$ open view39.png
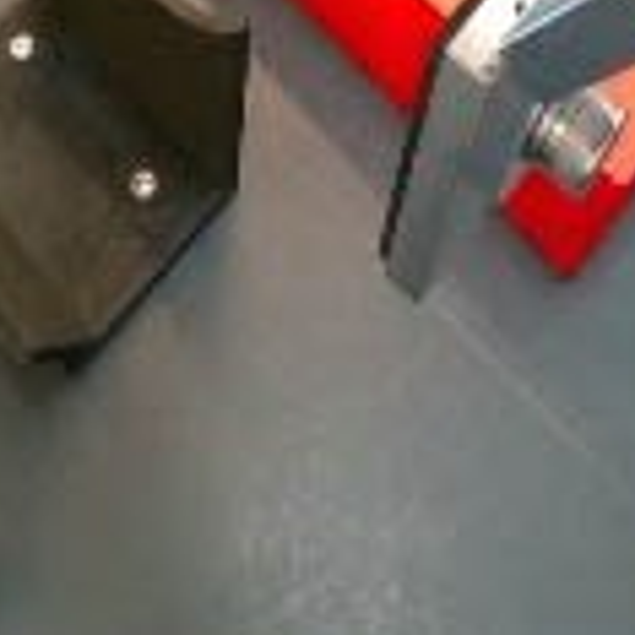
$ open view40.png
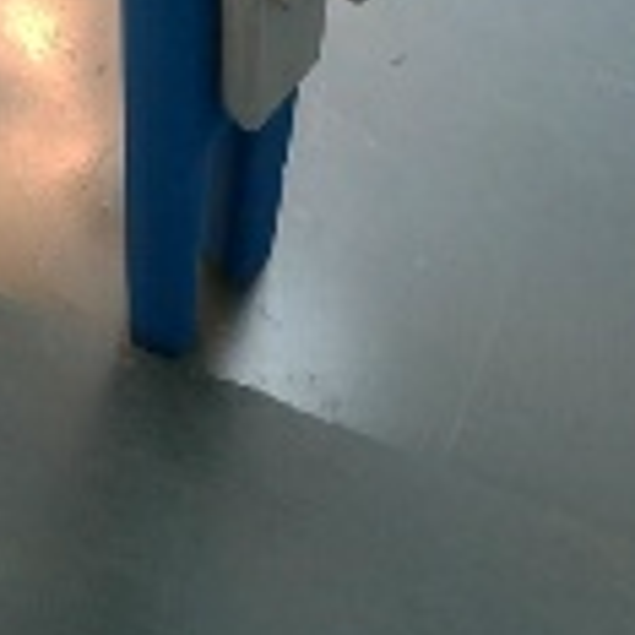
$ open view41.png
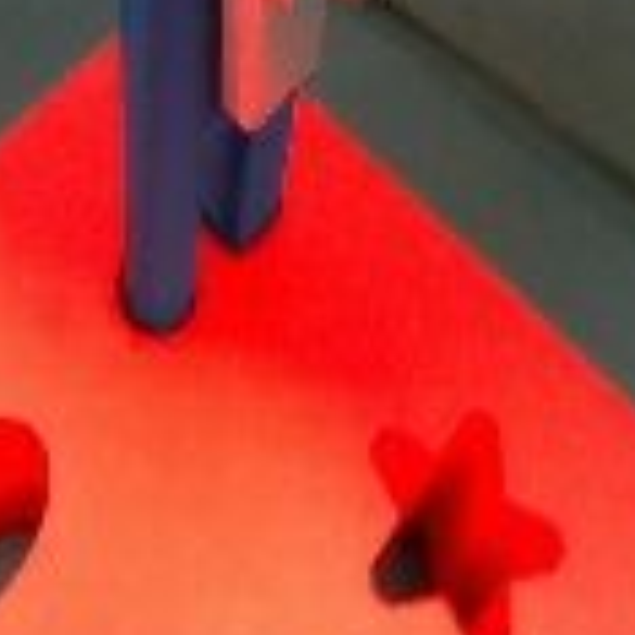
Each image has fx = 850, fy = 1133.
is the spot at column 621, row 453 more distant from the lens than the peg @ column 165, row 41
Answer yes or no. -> yes
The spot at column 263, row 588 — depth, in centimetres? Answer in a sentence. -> It's about 16.0cm away.
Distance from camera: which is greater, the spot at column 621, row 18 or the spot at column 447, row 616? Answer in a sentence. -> My answer is the spot at column 621, row 18.
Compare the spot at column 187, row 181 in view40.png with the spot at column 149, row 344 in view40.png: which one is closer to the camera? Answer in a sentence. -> Pretty sure it's the spot at column 187, row 181 in view40.png.
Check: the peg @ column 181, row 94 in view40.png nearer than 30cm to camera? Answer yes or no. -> yes
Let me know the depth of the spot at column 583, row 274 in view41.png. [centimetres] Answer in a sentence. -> It's 26.6cm away.
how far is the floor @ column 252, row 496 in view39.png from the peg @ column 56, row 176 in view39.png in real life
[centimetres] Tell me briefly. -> Just about 12.1cm.
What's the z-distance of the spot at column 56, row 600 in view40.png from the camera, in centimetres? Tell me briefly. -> About 10.3cm.
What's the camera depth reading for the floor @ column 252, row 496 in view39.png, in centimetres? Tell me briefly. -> Roughly 29.9cm from the viewpoint.
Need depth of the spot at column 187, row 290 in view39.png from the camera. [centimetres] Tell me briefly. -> Depth: 32.3cm.
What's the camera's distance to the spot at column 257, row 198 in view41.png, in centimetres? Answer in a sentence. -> It's roughly 18.1cm from the lens.
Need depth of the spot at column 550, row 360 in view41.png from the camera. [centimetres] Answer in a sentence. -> I'd say 19.2cm.
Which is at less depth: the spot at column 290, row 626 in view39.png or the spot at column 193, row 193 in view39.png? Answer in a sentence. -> That would be the spot at column 290, row 626 in view39.png.
